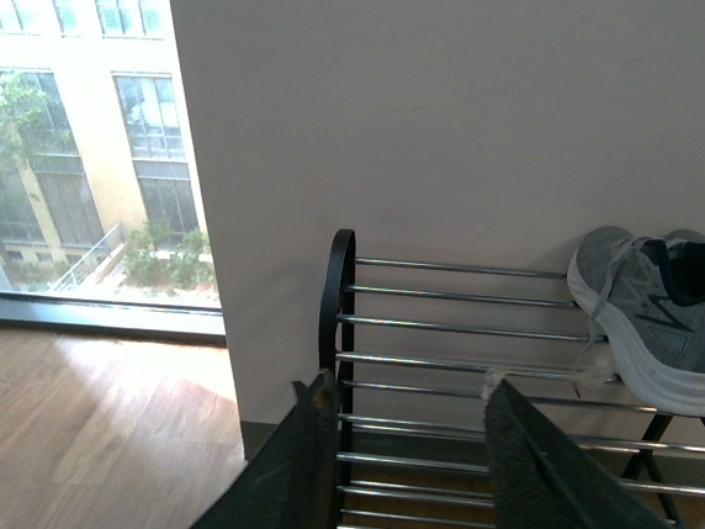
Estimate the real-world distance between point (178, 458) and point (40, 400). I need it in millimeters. about 423 millimeters
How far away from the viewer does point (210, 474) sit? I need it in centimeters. about 99.5 centimeters
